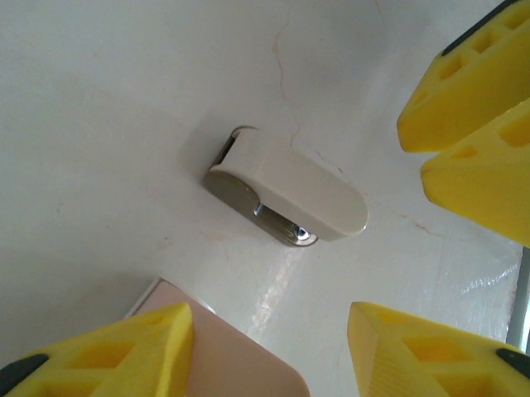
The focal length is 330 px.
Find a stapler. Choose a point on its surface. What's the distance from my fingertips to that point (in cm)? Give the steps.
Where the fingertips would meet: pixel (271, 319), depth ~ 9.4 cm
Stapler: pixel (298, 190), depth ~ 12.6 cm
Forward = object depth - fingertip depth = 12.6 - 9.4 = 3.2 cm
Right of the fingertips ~ 1.1 cm
Down from the fingertips ~ -3.8 cm
Total distance = sqrt(forward**2 + right**2 + down**2) = sqrt(3.2**2 + 1.1**2 + (-3.8)**2) = 5.1 cm
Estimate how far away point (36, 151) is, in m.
0.117
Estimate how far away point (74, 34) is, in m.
0.129
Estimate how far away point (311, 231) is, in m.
0.138
